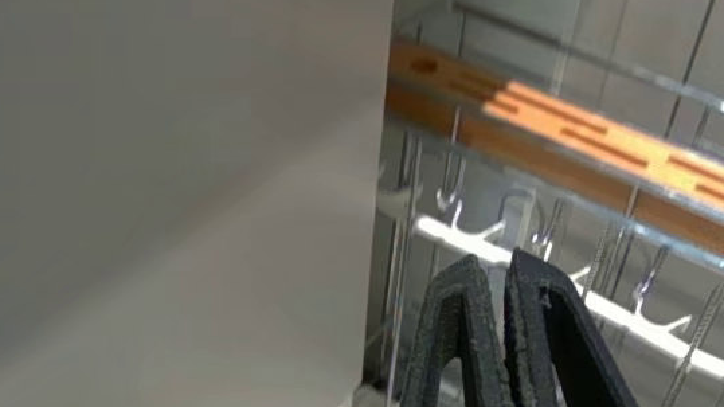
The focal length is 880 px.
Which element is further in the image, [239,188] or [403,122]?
[403,122]

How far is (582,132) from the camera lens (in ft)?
1.842

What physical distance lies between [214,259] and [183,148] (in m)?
0.060

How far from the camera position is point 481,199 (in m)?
0.607

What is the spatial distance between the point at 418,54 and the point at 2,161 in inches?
16.34

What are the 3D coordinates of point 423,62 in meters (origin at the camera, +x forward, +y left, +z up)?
(0.621, -0.044, 0.096)

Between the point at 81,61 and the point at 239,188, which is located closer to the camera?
the point at 81,61

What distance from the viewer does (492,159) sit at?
0.589m

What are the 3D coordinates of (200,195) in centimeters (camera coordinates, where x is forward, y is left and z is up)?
(33.1, 5.9, 0.2)

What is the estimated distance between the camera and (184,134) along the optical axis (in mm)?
310

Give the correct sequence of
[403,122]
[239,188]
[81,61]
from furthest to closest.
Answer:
1. [403,122]
2. [239,188]
3. [81,61]

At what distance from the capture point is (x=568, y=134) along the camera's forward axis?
21.96 inches

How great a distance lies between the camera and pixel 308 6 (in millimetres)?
350

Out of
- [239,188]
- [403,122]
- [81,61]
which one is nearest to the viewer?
[81,61]

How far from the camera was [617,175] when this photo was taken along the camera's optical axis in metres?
0.540

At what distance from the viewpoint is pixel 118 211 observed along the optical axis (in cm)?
29.5

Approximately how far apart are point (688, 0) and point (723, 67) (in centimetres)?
6.0

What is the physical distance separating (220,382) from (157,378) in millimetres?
50

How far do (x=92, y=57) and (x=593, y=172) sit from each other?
1.213 feet

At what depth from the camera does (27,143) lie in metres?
0.251

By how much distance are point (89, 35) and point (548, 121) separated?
1.214ft

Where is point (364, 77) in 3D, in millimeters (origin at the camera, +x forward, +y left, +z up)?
(413, -2, 57)
